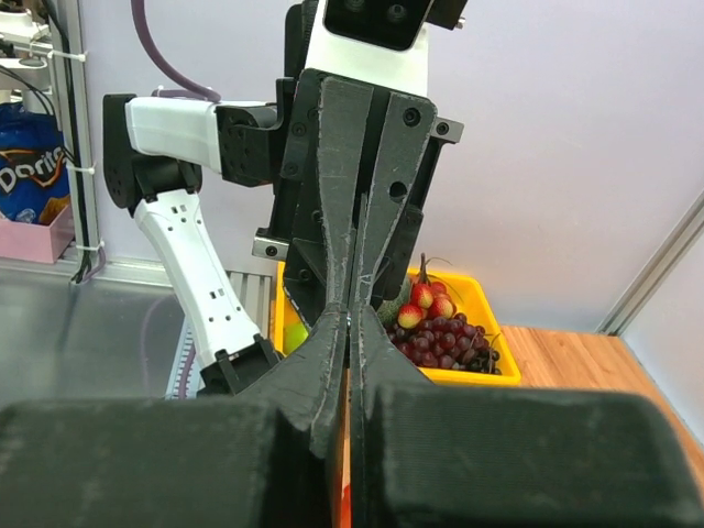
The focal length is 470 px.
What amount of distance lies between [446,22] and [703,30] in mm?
690

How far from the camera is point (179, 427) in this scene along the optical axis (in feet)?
0.109

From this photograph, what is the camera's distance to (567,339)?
2.997ft

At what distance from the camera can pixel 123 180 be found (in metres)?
0.498

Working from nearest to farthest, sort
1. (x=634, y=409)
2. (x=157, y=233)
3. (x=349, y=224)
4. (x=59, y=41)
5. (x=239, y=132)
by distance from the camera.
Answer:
(x=634, y=409) < (x=349, y=224) < (x=239, y=132) < (x=157, y=233) < (x=59, y=41)

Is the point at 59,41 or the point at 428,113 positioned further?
the point at 59,41

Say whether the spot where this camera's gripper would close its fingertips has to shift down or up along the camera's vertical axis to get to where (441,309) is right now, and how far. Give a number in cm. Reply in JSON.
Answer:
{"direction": "down", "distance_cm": 5.4}

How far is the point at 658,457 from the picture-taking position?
0.104ft

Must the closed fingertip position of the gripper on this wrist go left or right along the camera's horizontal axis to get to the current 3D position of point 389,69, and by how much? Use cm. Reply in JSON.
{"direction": "right", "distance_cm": 2.4}

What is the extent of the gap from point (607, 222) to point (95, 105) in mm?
850

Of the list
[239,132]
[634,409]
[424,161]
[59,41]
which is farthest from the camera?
[59,41]

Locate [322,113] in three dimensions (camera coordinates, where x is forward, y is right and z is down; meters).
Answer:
(0.192, -0.012, -0.061)

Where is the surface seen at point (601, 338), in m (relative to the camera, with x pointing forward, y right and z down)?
(0.945, 0.499, 0.149)

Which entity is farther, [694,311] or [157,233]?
[694,311]

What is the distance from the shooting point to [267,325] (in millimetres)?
754

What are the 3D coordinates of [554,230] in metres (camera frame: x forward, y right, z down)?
(0.848, 0.365, -0.060)

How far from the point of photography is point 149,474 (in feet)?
0.102

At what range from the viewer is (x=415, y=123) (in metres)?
0.198

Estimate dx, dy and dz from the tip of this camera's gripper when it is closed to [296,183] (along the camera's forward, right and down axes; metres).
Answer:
(0.079, -0.020, -0.056)

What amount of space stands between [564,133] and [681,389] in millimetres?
504

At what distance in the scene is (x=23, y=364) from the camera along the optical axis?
594 millimetres

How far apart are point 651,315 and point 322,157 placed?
94.6 centimetres

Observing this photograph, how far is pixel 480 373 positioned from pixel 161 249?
473 millimetres

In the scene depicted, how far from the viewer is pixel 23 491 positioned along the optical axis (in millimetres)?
31

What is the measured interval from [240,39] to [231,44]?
0.045 feet

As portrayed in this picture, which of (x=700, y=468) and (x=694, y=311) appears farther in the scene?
(x=694, y=311)

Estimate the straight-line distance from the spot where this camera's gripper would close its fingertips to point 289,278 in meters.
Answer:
0.081
